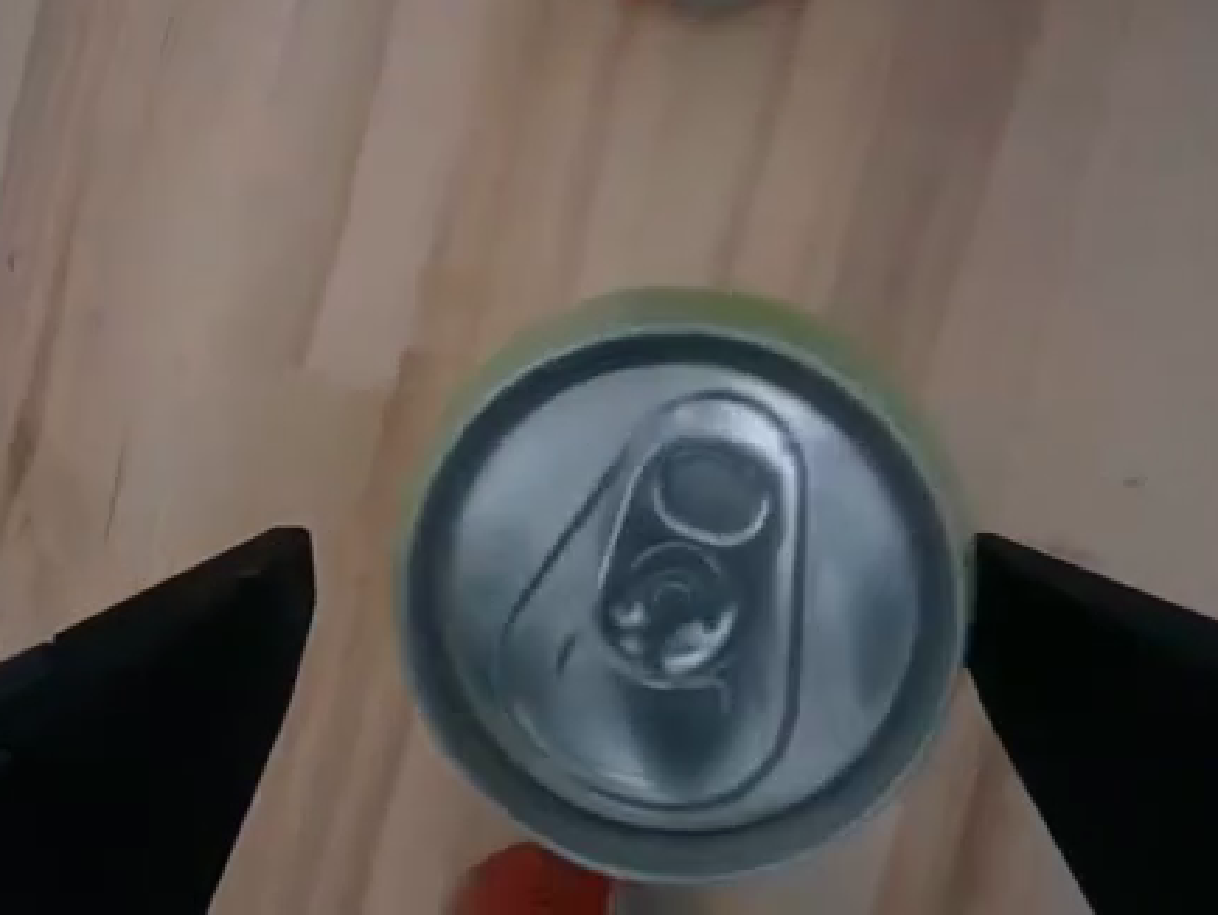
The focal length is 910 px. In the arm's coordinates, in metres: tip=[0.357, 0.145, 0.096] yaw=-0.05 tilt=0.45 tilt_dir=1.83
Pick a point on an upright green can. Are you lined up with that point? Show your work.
Upright green can: pixel (680, 593)
Spot straight below the gripper: (643, 576)
Error right in the picture ≈ 0.005 m
Error up in the picture ≈ 0.000 m
Picture right, in the arm's axes = (cos(yaw), sin(yaw)) = (cos(-0.05), sin(-0.05)) = (0.999, -0.050)
Picture up, in the arm's axes = (-sin(yaw), cos(yaw)) = (0.050, 0.999)
Move = error right × picture right + error up × picture up = 0.005 × (0.999, -0.050) + 0.000 × (0.050, 0.999) = (0.005, 0.000) m
New position = tip + move = (0.357, 0.145) + (0.005, 0.000) = (0.362, 0.145) m
Distance to move = √(0.005² + 0.000²) = 0.005 m
Lined up (within 0.02 m)? 0.005 < 0.02, so yes
